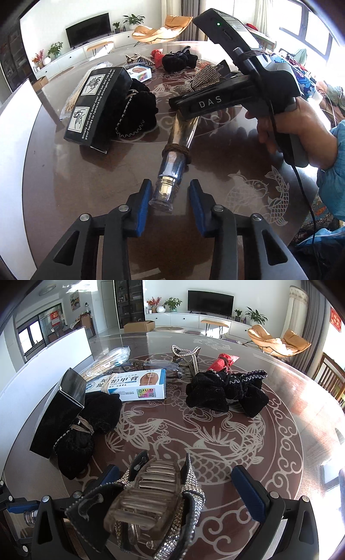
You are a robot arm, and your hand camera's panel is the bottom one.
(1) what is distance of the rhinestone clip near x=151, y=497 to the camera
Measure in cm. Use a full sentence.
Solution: The rhinestone clip near x=151, y=497 lies at roughly 6.6 cm from the camera.
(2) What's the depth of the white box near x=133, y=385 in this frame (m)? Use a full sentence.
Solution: The camera is separated from the white box near x=133, y=385 by 0.145 m.
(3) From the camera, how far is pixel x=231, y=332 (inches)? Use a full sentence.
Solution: Seen from the camera, pixel x=231, y=332 lies at a depth of 70.5 in.
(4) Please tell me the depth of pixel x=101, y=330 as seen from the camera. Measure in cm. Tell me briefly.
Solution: Pixel x=101, y=330 appears at a camera distance of 281.9 cm.
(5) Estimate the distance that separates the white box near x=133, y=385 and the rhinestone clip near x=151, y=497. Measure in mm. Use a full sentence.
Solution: The straight-line distance between the white box near x=133, y=385 and the rhinestone clip near x=151, y=497 is 123 mm.
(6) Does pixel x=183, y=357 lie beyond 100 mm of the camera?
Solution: yes
